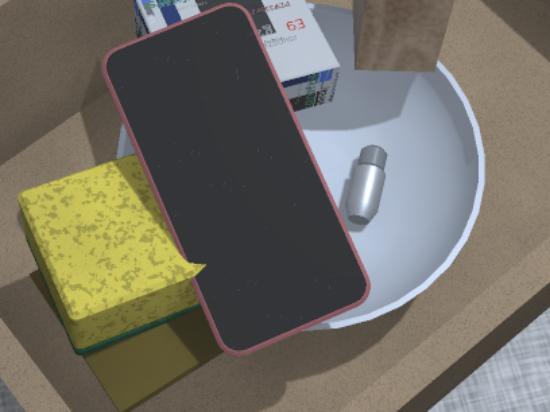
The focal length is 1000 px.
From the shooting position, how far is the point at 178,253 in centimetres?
41.7

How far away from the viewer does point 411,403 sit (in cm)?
39.0

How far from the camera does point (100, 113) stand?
1.820 feet

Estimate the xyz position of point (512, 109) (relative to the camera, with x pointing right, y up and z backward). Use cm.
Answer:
(13.1, 5.3, -56.1)

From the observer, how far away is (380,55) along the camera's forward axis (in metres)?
0.495

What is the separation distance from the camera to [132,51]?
0.428m

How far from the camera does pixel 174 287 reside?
0.414 meters

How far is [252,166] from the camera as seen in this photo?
1.391 feet

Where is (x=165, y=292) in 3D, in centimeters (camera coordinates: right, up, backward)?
(-4.6, -3.6, -41.4)

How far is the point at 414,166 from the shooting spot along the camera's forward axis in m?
0.529
